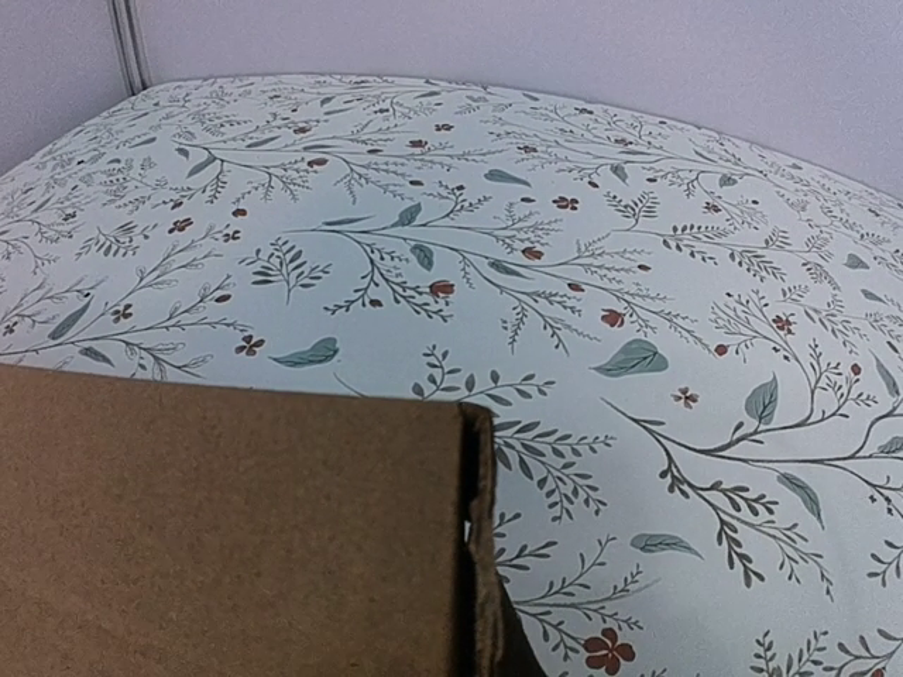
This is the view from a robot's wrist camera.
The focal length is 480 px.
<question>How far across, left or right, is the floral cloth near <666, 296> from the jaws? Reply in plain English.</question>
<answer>Measured sideways from the fingers, the position of the floral cloth near <666, 296> is 4.0 inches to the right.</answer>
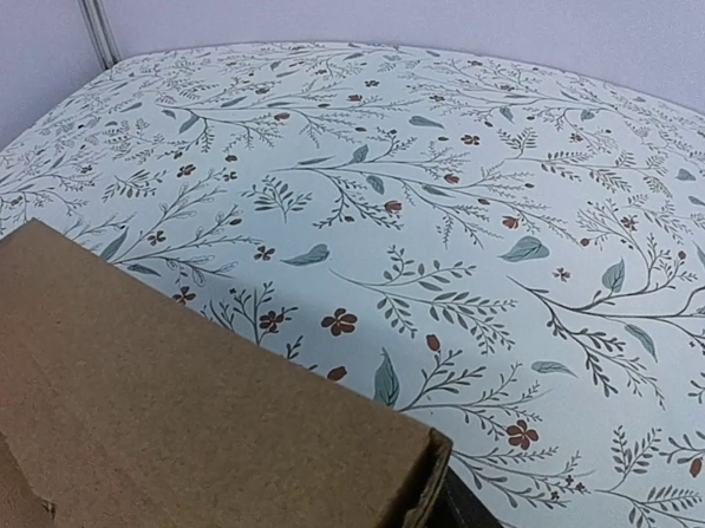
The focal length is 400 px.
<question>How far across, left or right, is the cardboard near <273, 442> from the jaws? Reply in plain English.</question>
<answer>Measured sideways from the fingers, the position of the cardboard near <273, 442> is 0.5 inches to the left.</answer>
